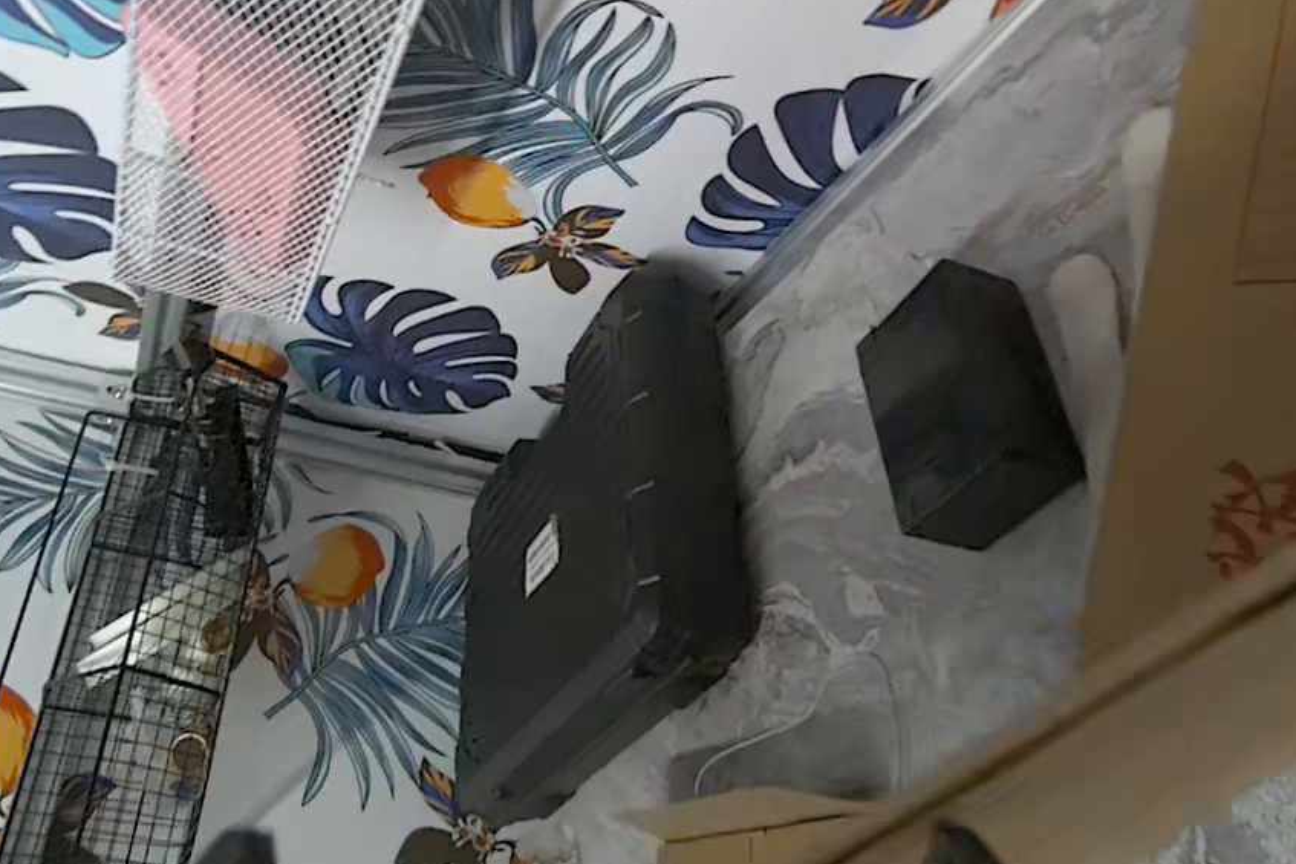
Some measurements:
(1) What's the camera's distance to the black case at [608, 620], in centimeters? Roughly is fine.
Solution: 65
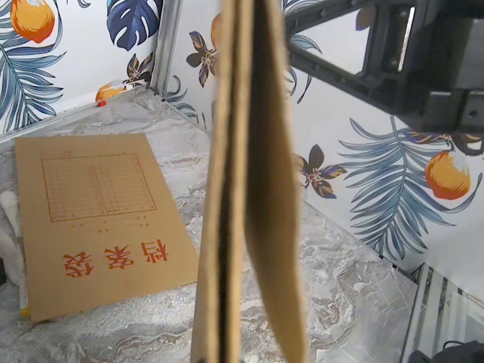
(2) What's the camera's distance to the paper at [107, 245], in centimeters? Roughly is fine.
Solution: 52
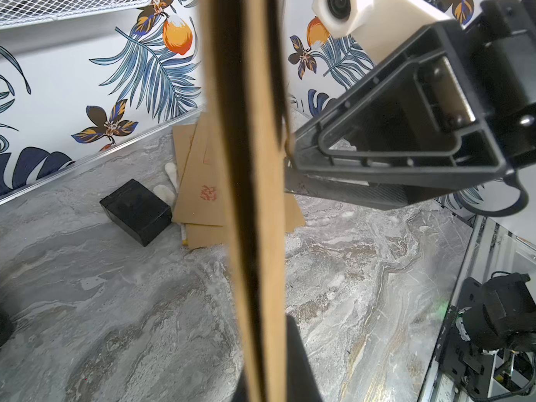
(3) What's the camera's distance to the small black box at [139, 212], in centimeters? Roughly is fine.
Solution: 46
